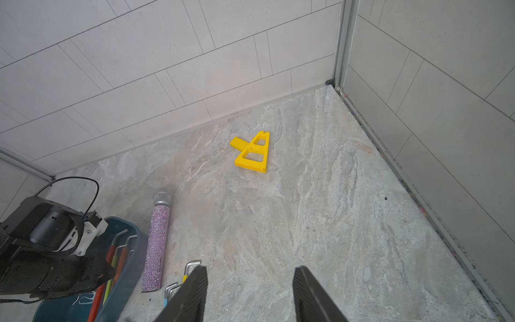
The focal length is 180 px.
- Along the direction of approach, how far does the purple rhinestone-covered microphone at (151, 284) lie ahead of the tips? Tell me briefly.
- 183 mm from the fingertips.
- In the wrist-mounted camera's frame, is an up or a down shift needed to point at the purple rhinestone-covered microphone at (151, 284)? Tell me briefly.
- It's down.
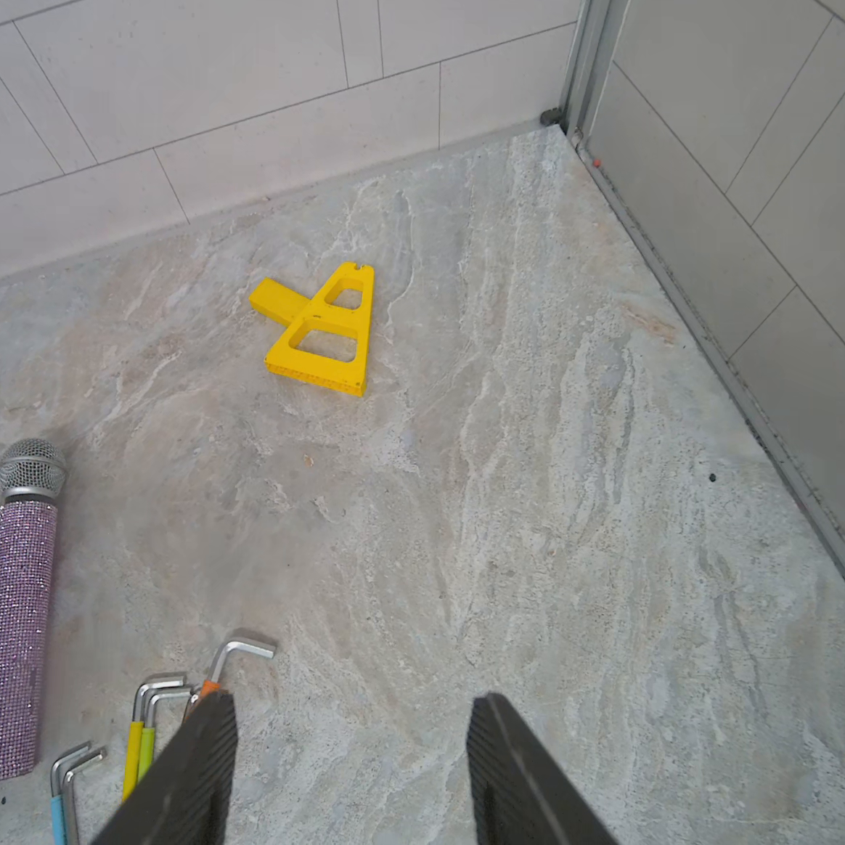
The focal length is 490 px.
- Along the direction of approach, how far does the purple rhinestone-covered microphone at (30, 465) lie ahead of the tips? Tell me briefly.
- 301 mm from the fingertips.
